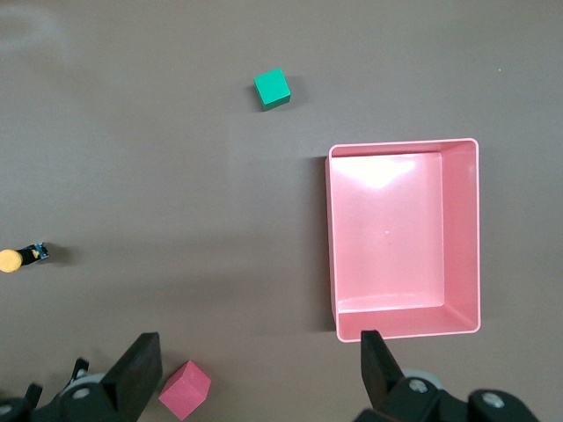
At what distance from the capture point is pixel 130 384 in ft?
0.39

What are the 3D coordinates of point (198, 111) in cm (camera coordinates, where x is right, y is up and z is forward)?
(-15.4, 18.3, 61.5)

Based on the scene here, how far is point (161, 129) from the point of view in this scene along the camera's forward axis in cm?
61.5

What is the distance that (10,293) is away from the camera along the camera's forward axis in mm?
627

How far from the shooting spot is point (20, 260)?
0.52 m

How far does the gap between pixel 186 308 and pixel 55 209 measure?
0.30 metres

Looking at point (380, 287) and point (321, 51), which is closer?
point (321, 51)

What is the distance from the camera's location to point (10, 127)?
604 millimetres

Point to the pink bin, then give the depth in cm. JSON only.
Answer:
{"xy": [405, 239], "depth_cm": 64.6}

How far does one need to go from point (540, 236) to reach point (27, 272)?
3.193 feet

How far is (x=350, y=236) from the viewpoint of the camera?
2.107ft

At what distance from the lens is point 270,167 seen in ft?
2.06

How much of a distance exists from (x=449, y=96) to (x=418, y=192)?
18.7 cm

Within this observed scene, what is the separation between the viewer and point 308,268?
2.114 feet

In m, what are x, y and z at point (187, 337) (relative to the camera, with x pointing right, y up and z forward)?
(-0.183, -0.238, 0.647)

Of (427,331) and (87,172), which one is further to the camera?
(87,172)

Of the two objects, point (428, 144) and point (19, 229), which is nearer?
point (428, 144)

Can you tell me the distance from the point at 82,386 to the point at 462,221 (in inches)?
24.59
